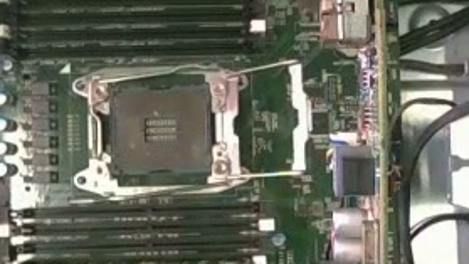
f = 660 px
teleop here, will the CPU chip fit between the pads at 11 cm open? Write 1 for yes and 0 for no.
1
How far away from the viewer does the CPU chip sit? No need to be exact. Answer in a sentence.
It's about 39 cm away.
